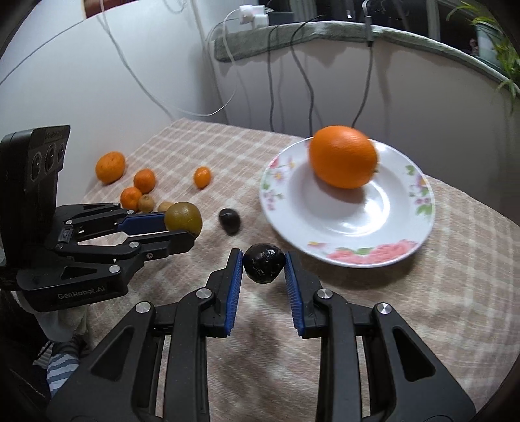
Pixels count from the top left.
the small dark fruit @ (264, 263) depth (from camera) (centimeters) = 11.3
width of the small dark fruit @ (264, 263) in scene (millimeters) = 24
